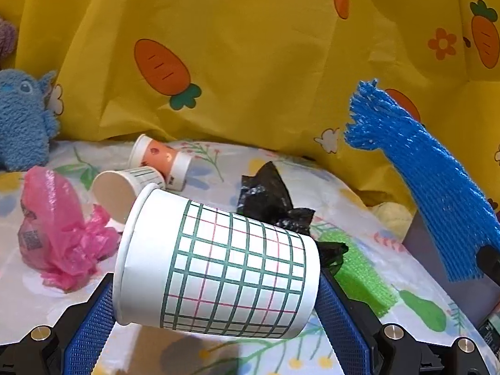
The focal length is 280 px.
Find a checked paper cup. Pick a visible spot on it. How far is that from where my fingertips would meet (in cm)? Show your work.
Where the fingertips would meet: pixel (216, 276), depth ~ 13.1 cm
Checked paper cup: pixel (193, 268), depth ~ 9.6 cm
Forward = object depth - fingertip depth = 9.6 - 13.1 = -3.5 cm
Right of the fingertips ~ -0.8 cm
Down from the fingertips ~ -1.2 cm
Straight-line distance = sqrt(forward**2 + right**2 + down**2) = sqrt((-3.5)**2 + (-0.8)**2 + (-1.2)**2) = 3.8 cm
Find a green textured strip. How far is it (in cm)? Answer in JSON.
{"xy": [361, 283], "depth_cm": 26.8}
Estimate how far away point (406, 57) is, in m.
0.49
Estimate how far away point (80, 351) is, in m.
0.07
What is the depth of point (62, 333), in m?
0.07
